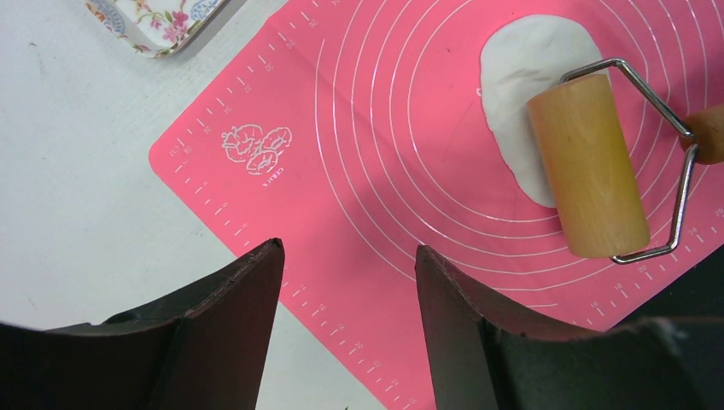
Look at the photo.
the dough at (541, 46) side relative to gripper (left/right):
right
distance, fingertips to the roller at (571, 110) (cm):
14.3
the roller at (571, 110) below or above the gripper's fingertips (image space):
above
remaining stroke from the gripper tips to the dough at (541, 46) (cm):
13.7
